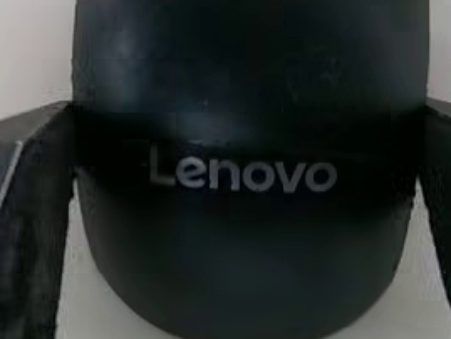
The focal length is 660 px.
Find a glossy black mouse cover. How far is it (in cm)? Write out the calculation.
Position in the image: (252, 9)
Edge pixels: (76, 35), (426, 51)
Size in the image = √((426 - 76)² + (51 - 35)²) = 350 px
True size ≈ 5.3 cm
Distance from the camera = focal length · true size / size in the image = 660 · 5.3 / 350 = 10.0 cm
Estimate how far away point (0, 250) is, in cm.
6.4
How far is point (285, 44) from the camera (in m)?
0.091
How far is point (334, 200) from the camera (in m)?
0.090
